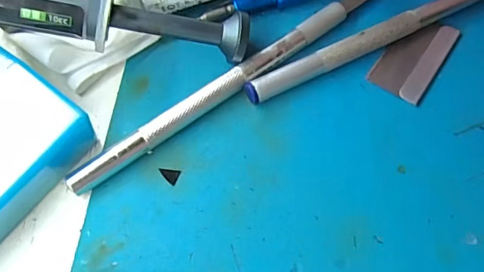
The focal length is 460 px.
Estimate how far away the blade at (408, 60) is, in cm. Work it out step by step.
Edge pixels: (438, 24), (394, 95)
Physical span ≈ 3.0 cm
Span in pixels = sqrt((438 - 394)^2 + (95 - 24)^2) = 84 px
Distance = focal length * physical span / span in pixels = 460 * 3.0 / 84 = 16.4 cm
